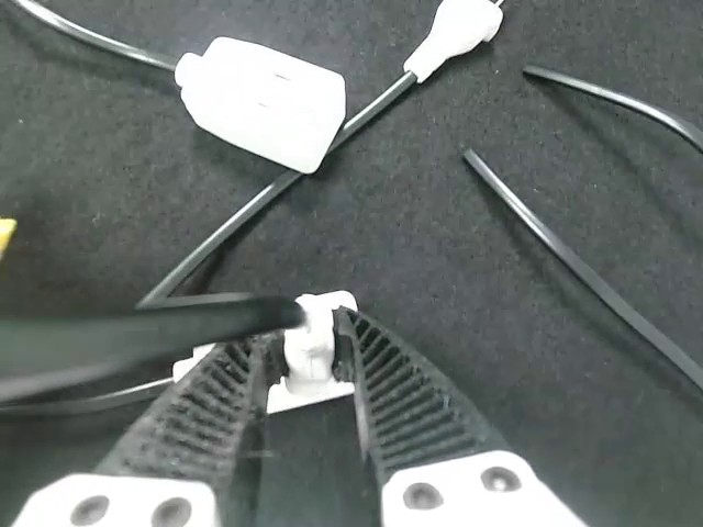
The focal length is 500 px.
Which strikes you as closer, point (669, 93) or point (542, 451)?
point (542, 451)

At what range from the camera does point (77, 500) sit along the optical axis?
7.2 cm

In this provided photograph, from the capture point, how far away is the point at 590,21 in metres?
0.198

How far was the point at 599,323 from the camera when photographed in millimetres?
168

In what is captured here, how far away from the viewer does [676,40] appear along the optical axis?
198mm

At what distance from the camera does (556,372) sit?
16.3cm

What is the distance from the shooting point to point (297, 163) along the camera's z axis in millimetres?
163

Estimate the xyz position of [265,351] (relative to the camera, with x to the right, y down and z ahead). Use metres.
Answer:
(-0.018, 0.022, 0.115)

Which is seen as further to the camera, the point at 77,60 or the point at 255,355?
the point at 77,60

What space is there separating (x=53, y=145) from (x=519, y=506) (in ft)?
0.580

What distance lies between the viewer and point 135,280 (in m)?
0.163

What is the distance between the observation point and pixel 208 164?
17.4 centimetres

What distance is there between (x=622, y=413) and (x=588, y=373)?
0.016m

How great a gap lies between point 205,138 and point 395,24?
8.5cm

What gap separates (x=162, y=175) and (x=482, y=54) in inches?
5.00

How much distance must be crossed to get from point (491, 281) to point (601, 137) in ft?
0.233

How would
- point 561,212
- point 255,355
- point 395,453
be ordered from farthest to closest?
point 561,212 > point 255,355 > point 395,453

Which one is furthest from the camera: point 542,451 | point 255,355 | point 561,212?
point 561,212

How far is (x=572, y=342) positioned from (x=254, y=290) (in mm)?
107

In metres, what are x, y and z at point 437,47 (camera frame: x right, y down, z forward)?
(0.034, -0.076, 0.183)

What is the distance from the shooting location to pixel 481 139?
0.598 feet

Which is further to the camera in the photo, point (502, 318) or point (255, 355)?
point (502, 318)

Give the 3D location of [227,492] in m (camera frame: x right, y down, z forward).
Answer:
(-0.018, 0.037, 0.078)
